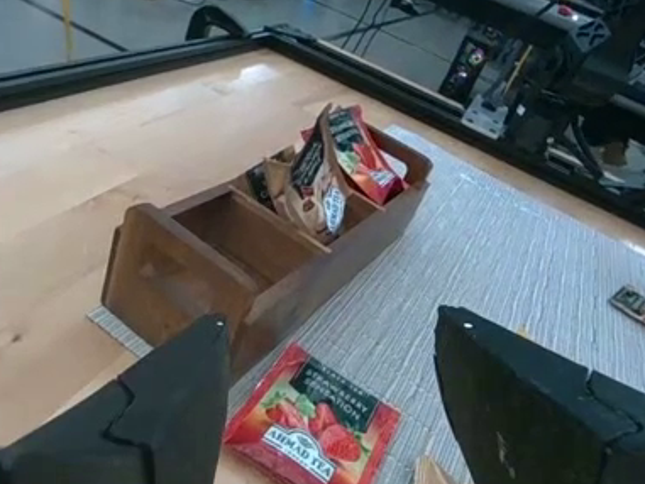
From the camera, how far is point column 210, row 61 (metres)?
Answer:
About 0.632 m from the camera.
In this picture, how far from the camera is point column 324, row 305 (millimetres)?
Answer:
339 mm, roughly.
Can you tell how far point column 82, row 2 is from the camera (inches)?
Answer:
The camera is 128.4 in from point column 82, row 2.
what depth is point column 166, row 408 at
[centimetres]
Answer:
6.6 cm, roughly.
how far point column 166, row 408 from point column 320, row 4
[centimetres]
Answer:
About 478.1 cm, straight-line.
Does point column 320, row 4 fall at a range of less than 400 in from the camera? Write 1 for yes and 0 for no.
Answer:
1
